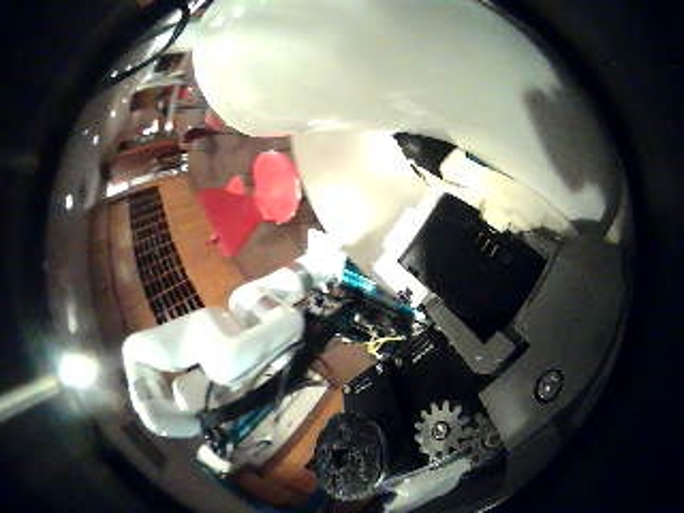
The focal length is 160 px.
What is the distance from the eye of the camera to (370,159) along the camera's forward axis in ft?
0.97

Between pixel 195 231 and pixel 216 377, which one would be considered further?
pixel 195 231

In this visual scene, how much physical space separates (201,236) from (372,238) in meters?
4.15

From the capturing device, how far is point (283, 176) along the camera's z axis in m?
0.93

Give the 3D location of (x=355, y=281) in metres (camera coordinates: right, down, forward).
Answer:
(0.052, 0.098, 0.538)

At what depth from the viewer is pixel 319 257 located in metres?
0.49

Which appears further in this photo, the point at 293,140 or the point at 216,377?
the point at 293,140

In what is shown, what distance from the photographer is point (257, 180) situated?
1.06m

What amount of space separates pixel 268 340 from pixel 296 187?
2.862 ft

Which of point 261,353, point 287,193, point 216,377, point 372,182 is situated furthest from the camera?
point 287,193

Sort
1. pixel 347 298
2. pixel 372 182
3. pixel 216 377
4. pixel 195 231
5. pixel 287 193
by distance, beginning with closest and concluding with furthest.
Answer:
pixel 216 377 < pixel 372 182 < pixel 347 298 < pixel 287 193 < pixel 195 231

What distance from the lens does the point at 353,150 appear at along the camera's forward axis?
0.30 m

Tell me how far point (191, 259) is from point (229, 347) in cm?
385.5

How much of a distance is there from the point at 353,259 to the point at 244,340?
11.62 inches

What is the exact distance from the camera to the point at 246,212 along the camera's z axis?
3.413ft

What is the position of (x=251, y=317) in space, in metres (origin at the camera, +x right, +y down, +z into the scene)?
(-0.170, 0.125, 0.273)

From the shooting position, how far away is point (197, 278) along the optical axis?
8.492 ft

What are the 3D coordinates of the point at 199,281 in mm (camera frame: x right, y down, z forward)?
(-2839, 594, 2606)

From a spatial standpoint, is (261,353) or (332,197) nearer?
(261,353)

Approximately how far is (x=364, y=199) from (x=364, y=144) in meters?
0.12

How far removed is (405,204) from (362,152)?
13.5cm

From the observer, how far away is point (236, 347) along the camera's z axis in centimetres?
18.1

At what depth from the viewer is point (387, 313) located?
0.54m
